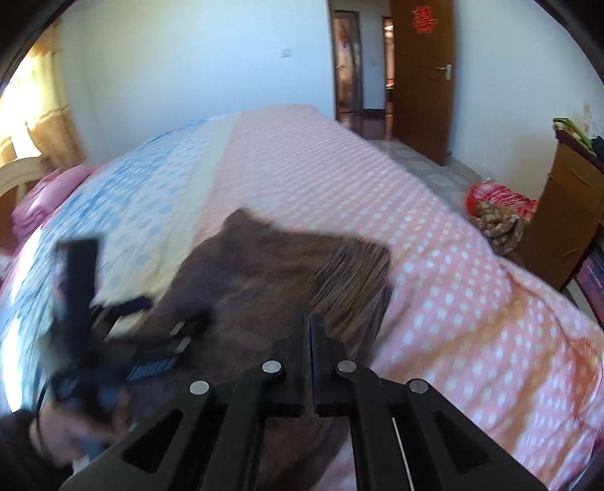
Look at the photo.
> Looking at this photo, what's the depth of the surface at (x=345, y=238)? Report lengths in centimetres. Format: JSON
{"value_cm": 21.4}
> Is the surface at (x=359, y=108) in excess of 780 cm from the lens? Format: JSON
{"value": false}
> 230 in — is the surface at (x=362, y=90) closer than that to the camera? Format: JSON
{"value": true}
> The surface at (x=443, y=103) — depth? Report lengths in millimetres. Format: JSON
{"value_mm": 1420}
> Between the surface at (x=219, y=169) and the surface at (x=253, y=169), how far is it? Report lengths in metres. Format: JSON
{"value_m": 0.092}
